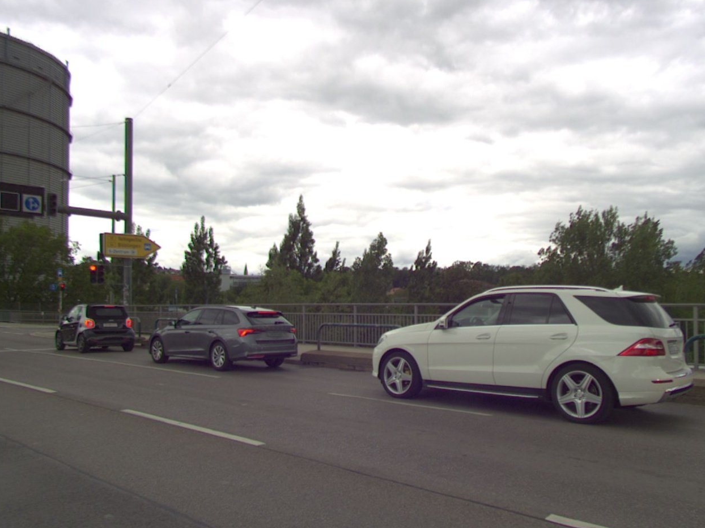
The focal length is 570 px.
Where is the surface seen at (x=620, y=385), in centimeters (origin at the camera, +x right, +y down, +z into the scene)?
(333, 146, 691)

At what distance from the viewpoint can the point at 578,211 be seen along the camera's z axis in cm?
7413

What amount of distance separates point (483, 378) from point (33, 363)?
12668 mm

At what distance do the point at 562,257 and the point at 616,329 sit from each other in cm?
7025

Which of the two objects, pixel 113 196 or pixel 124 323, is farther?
pixel 113 196

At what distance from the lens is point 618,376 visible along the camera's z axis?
21.8 ft

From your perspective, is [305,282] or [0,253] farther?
[0,253]

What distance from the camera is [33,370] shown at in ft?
42.9

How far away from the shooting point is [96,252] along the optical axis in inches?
1046

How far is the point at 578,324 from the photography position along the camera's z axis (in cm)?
715

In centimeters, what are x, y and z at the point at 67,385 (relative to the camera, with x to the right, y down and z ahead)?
(-520, 217, 1035)

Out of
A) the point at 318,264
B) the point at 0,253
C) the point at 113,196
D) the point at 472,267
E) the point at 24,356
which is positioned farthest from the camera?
the point at 0,253

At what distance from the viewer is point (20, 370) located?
12869mm

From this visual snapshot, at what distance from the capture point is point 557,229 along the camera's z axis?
74954mm

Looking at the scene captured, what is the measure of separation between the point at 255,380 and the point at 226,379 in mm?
608

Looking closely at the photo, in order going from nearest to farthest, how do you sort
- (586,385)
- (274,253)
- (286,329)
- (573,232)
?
(586,385) → (286,329) → (274,253) → (573,232)

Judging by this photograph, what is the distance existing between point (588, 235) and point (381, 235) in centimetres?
4759

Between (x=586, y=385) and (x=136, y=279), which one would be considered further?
(x=136, y=279)

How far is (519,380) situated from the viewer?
7502mm

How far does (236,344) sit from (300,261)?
75.1ft

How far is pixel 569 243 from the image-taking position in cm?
7302

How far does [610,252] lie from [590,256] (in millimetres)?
2476

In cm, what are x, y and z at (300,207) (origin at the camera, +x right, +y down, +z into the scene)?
(-331, -349, 3651)
